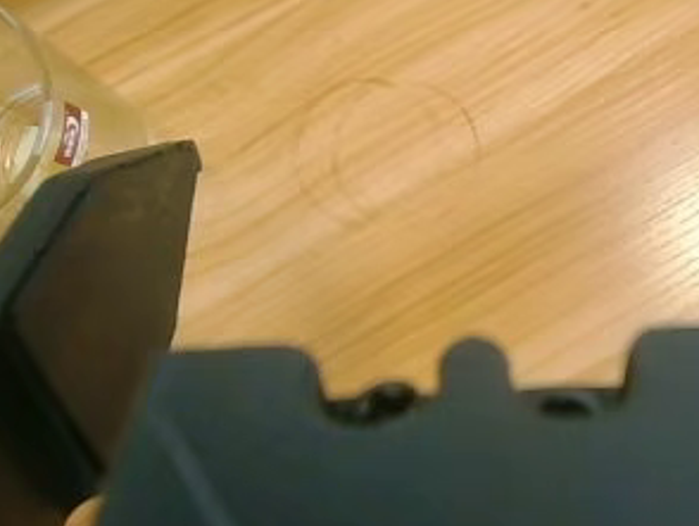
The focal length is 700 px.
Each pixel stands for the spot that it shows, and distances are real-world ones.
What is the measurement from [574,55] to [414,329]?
5.04 inches

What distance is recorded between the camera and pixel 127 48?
0.976 ft

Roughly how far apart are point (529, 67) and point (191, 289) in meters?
0.160

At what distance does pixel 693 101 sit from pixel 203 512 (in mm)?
271

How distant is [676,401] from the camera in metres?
0.051

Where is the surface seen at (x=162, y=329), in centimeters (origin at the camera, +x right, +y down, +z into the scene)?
(-2.7, 1.0, 11.3)

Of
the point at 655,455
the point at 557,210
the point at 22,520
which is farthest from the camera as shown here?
the point at 557,210

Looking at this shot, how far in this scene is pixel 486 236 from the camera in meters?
0.275

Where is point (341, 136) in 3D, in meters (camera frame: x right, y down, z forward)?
(-0.003, -0.051, 0.284)

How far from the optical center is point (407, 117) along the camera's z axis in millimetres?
281

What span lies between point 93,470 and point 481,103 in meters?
0.219

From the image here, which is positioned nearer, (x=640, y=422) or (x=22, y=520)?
(x=640, y=422)

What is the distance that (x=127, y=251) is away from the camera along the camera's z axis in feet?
0.340

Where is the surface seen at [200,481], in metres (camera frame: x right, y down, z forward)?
(-0.010, 0.015, 0.053)

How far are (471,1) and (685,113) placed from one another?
99 millimetres

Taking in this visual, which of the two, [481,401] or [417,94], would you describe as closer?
[481,401]

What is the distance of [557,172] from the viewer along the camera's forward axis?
0.271m

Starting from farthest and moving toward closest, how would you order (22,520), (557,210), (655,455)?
(557,210) > (22,520) > (655,455)

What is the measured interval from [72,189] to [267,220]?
0.626ft

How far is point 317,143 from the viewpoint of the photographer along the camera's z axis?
0.937 ft

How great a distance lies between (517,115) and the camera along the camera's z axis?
27.4cm

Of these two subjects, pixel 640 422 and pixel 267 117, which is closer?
pixel 640 422

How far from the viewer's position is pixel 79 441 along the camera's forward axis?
0.303 feet
